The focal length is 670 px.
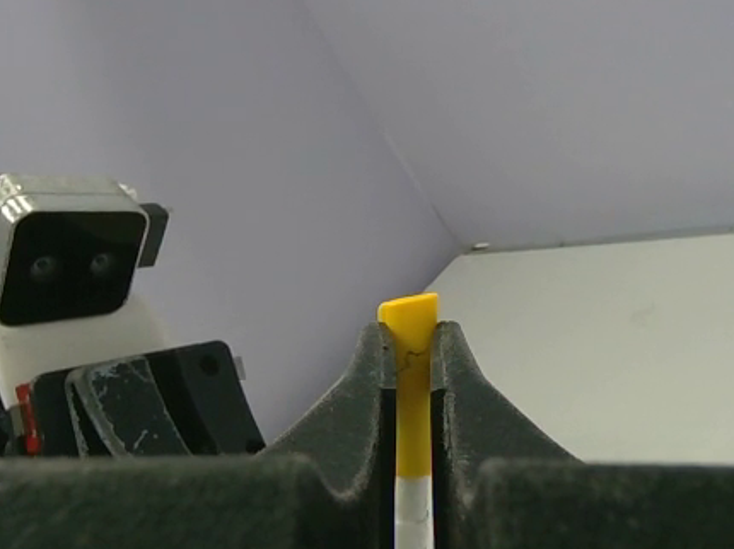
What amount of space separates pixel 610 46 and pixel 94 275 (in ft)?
1.783

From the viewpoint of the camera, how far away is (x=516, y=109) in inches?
29.09

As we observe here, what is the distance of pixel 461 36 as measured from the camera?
72.4 cm

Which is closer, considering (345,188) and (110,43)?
(110,43)

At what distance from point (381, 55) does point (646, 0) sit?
0.357 metres

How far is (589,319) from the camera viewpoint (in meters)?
0.628

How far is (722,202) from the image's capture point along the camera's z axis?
629 millimetres

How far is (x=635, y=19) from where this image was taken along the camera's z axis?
1.878ft

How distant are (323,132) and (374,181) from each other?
97mm

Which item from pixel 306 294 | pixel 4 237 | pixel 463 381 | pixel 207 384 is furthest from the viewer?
pixel 306 294

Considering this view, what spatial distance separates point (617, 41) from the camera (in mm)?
599

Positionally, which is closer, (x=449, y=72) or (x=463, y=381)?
(x=463, y=381)

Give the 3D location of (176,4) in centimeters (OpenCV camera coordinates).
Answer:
(-21.9, -31.2, 78.5)

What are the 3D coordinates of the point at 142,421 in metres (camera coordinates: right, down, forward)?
(-0.065, 0.043, 0.200)

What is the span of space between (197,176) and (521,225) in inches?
15.99

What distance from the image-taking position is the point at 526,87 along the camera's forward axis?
709 mm

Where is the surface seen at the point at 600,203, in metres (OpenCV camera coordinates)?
(0.265, -0.081, 0.742)

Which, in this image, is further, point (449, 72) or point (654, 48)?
point (449, 72)

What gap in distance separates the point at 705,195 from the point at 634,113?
0.109 meters

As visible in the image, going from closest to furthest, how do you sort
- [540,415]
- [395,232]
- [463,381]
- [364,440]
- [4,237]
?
[364,440] < [463,381] < [4,237] < [540,415] < [395,232]

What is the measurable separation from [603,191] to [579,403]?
0.288 metres

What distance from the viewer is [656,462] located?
17.17 inches

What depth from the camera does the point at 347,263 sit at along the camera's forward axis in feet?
2.934
